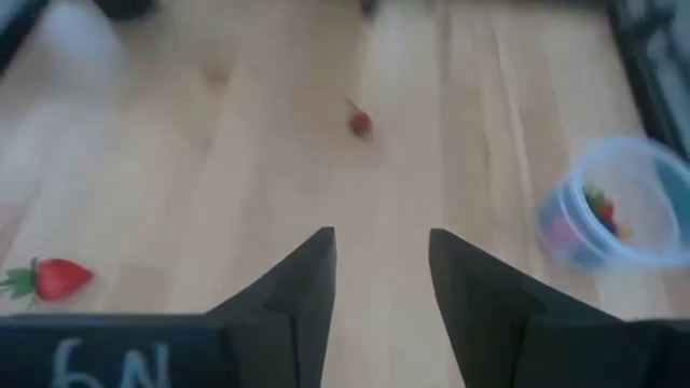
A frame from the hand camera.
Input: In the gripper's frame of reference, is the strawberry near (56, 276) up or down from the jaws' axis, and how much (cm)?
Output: It's 9.7 cm down.
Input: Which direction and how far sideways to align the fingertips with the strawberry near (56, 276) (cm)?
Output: Just about 22.7 cm left.
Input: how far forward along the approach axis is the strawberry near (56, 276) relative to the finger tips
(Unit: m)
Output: The strawberry near (56, 276) is 0.128 m ahead.
